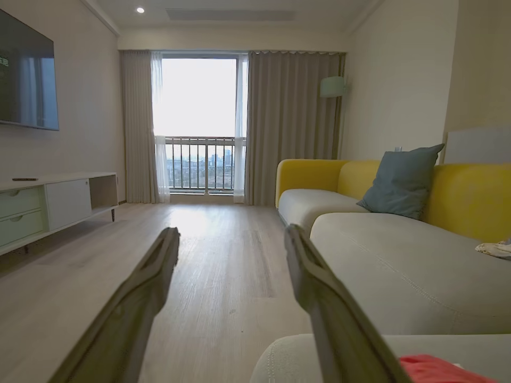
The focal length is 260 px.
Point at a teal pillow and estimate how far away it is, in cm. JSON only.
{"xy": [397, 196], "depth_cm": 143.0}
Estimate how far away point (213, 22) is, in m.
3.08
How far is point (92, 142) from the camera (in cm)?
264.6
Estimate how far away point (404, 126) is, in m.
2.05
